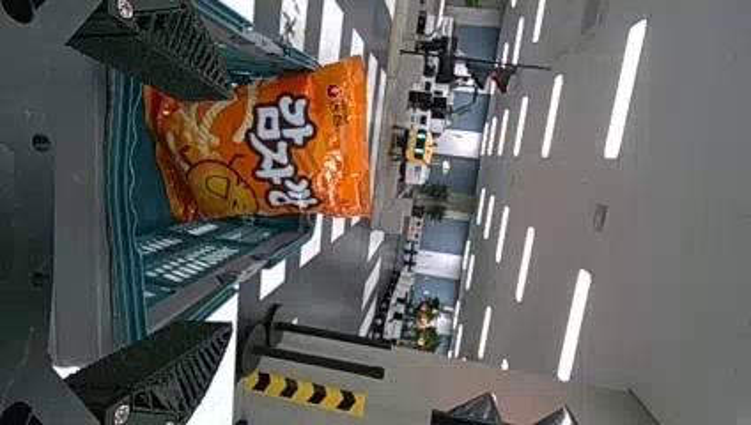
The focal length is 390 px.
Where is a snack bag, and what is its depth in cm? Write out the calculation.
Pixel: (261, 153)
Opposite edges: (158, 154), (365, 136)
Size in pixels = sqrt((365 - 158)^2 + (154 - 136)^2) = 208 px
Actual size: about 21.6 cm
Depth = focal length * actual size / size in pixels = 390 * 21.6 / 208 = 40.5 cm
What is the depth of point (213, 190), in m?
0.398
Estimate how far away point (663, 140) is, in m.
2.891
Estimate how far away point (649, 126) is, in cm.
312.5
